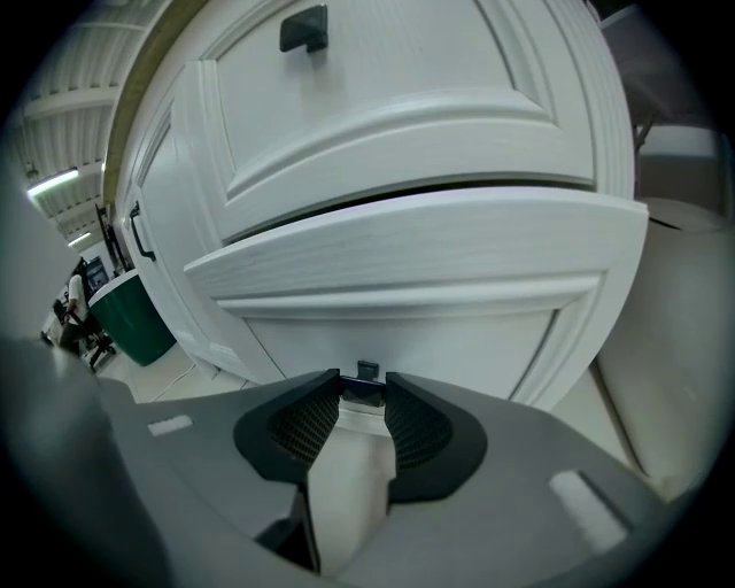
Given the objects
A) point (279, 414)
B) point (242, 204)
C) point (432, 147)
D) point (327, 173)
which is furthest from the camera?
point (242, 204)

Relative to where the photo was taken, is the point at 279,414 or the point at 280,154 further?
the point at 280,154

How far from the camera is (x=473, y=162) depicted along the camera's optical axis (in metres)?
0.076

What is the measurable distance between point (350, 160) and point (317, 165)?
0.023 m

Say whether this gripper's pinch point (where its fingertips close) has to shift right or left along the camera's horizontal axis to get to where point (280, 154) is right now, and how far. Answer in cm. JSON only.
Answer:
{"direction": "left", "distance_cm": 5.3}

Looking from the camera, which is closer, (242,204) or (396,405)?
(396,405)

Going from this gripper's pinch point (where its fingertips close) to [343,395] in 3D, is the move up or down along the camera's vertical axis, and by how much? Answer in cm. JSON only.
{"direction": "down", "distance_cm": 2.3}

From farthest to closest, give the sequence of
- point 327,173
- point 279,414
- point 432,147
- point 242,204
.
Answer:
point 242,204 > point 327,173 > point 432,147 > point 279,414

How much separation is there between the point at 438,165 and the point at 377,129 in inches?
1.62

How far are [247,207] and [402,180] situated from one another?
12.6 centimetres

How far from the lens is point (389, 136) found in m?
0.080

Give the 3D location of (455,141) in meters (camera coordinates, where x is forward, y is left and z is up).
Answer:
(0.073, -0.049, 0.081)

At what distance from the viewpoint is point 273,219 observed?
0.408ft

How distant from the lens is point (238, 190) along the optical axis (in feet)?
0.381

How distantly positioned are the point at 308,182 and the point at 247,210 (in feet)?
0.217

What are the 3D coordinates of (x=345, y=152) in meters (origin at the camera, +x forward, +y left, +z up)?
(0.089, 0.013, 0.083)

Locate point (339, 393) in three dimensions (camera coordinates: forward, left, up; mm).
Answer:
(109, 19, -73)

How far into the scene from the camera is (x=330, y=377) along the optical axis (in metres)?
0.100

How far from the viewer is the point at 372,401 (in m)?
0.108

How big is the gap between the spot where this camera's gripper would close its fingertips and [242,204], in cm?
16.0

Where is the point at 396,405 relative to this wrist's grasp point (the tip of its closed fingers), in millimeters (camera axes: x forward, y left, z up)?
(-14, -25, -18)

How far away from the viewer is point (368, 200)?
10.4cm

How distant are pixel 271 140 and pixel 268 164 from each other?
0.018 metres

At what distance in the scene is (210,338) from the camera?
0.301 metres

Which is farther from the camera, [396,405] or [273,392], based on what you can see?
[396,405]

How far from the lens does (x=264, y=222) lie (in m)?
0.127
